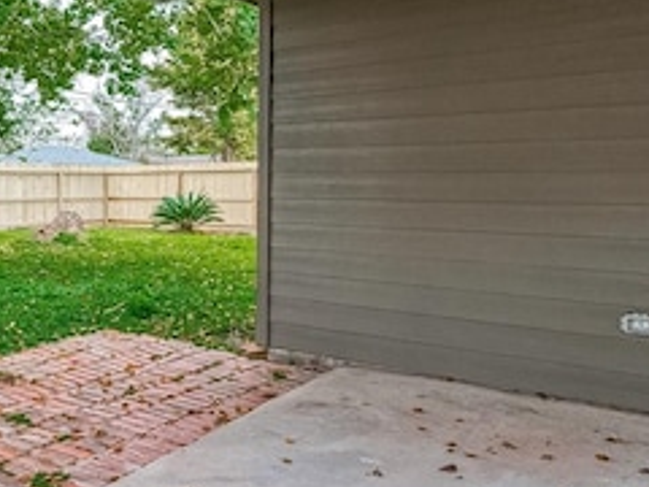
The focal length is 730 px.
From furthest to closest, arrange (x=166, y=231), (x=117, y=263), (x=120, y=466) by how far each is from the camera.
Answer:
1. (x=166, y=231)
2. (x=117, y=263)
3. (x=120, y=466)

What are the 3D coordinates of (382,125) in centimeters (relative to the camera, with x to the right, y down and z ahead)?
(31, -73, 450)

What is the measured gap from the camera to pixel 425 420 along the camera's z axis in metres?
3.76

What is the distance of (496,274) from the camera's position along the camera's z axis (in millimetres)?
4271

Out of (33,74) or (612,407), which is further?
(33,74)

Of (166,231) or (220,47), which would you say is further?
(166,231)

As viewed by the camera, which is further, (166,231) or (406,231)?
(166,231)

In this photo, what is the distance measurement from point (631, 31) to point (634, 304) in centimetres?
132

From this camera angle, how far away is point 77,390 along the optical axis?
12.8ft

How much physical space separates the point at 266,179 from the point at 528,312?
1778 millimetres

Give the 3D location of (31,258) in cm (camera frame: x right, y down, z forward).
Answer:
(-376, 20, 874)

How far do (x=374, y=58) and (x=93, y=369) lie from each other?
256 cm

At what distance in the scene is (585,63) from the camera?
3.94 metres

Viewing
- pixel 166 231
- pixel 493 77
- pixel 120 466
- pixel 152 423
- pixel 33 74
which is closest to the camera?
pixel 120 466

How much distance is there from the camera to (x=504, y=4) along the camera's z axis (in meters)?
4.07

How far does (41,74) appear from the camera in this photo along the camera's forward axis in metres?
6.84

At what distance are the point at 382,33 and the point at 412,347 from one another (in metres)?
1.86

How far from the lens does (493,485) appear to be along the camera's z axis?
119 inches

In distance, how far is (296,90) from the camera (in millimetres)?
4769

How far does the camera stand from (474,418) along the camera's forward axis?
385cm

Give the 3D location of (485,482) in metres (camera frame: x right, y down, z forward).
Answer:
(0.55, 0.88, 3.06)

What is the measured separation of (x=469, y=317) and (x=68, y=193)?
11017 mm

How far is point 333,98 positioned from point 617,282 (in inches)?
72.5
